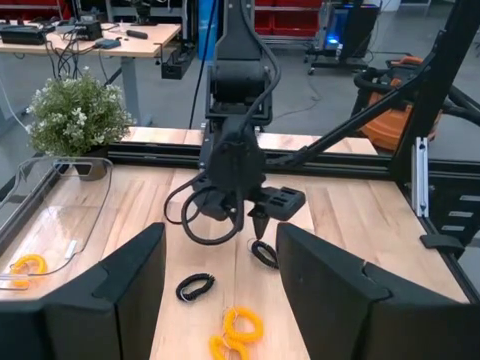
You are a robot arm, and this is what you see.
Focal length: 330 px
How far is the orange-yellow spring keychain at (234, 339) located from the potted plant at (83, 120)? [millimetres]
429 mm

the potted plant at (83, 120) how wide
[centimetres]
18.3 cm

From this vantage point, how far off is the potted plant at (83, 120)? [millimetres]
574 mm

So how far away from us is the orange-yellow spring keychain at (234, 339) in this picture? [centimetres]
41.4 cm

